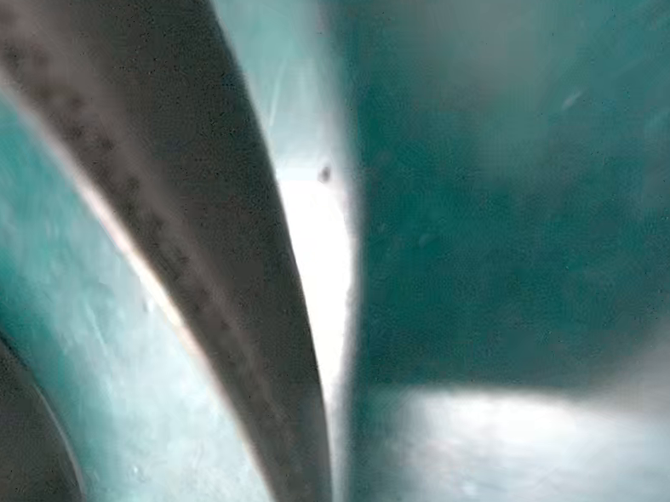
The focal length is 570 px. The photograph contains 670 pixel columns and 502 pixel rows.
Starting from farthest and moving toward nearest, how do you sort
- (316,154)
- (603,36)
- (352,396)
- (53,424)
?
(53,424)
(352,396)
(316,154)
(603,36)

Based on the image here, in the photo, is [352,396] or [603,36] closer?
[603,36]

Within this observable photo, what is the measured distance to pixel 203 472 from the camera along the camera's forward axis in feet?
0.502

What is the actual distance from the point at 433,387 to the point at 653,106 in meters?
0.059

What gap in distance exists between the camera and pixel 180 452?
6.03 inches

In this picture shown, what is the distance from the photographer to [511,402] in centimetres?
10.8

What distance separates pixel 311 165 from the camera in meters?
0.103

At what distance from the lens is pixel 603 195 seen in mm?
87

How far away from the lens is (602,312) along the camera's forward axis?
3.73 inches

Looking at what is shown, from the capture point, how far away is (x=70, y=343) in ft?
0.498

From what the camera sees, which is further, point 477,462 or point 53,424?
point 53,424

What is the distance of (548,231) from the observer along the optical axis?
0.092 metres

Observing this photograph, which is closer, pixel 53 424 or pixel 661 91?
pixel 661 91

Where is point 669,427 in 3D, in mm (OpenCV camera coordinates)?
(54, 27, 99)

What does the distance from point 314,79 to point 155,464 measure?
4.55 inches

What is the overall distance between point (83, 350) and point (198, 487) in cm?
4.7

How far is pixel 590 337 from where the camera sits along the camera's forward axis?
97 millimetres

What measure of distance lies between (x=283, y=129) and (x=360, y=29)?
0.071 ft

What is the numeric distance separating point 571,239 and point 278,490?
56mm

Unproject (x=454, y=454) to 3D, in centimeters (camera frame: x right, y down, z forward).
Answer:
(2.3, 3.8, 11.8)

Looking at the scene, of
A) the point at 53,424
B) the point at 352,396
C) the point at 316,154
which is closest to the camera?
the point at 316,154

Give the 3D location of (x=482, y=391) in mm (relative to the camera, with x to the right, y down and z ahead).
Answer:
(27, 24, 109)

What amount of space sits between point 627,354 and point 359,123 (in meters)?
0.055
